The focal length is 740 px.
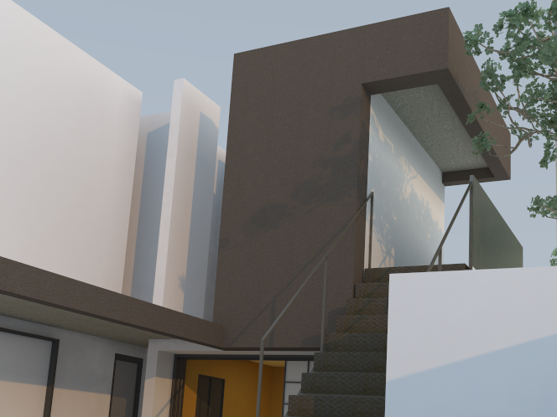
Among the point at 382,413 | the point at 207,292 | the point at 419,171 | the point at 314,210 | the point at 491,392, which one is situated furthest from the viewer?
the point at 207,292

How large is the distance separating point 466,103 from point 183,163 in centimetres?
376

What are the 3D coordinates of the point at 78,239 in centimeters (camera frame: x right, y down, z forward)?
(-254, 39, 933)

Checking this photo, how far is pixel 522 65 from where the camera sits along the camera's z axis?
7.38 meters

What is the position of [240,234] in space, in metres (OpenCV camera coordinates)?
(-0.45, 0.31, 8.81)

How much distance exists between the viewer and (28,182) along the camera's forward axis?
28.5 feet

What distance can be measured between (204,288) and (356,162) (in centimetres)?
317

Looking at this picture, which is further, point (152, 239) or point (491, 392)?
point (152, 239)

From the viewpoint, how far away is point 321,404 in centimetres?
617

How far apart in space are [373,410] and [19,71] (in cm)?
573

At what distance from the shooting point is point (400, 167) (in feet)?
32.0

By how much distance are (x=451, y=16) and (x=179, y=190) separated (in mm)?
4033

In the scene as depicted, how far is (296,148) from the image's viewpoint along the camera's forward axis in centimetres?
881

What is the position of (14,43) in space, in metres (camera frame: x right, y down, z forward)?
(-3.06, -1.90, 8.74)

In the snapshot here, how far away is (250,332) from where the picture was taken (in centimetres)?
835

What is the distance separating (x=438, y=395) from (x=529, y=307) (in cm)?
86

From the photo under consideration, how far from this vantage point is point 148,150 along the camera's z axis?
37.3ft

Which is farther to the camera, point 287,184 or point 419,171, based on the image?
point 419,171

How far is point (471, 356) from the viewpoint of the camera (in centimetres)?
506

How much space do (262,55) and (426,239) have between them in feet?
11.4

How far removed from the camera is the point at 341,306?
7931 mm

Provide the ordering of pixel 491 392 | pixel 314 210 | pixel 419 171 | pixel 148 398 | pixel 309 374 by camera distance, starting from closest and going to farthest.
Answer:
pixel 491 392 < pixel 309 374 < pixel 314 210 < pixel 148 398 < pixel 419 171

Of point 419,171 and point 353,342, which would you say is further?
point 419,171
